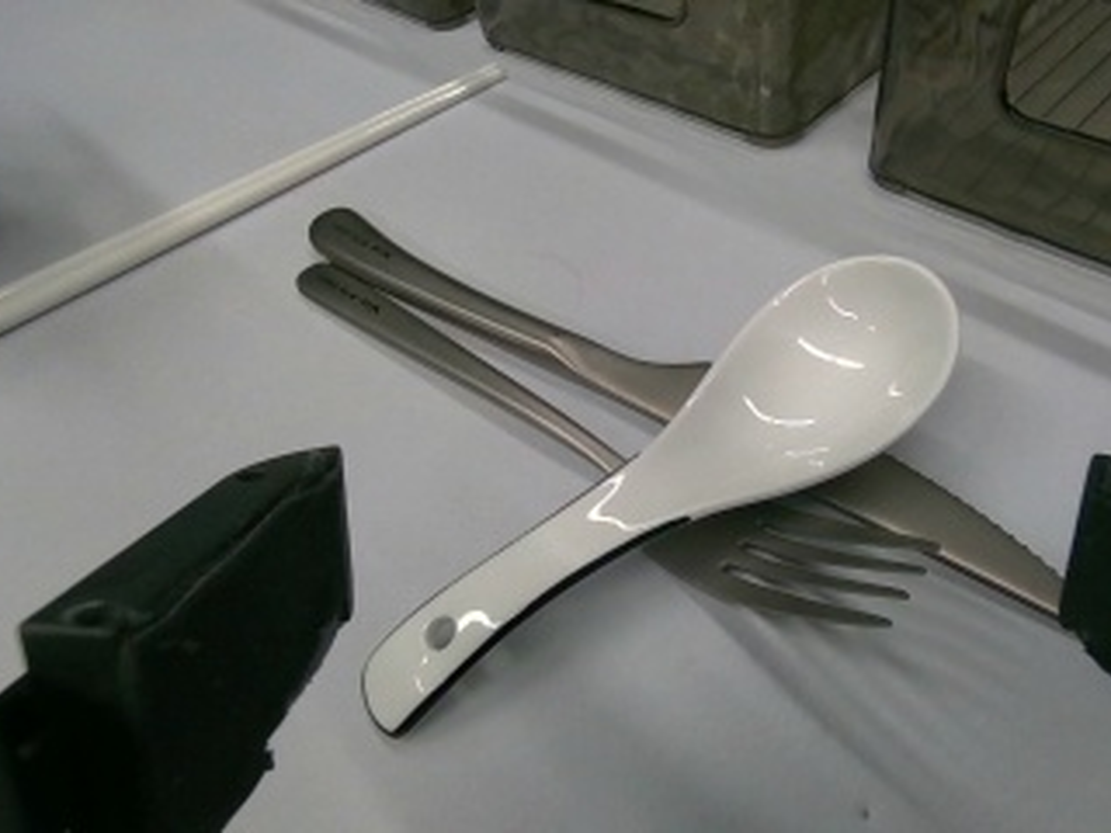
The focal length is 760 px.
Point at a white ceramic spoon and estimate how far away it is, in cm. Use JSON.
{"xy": [824, 380], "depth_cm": 14.8}
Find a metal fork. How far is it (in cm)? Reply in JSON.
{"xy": [748, 553], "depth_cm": 14.7}
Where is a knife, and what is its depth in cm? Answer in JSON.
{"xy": [880, 494], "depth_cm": 15.0}
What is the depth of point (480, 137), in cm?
25.9
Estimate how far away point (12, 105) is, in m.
0.33
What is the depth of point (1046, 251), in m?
0.19
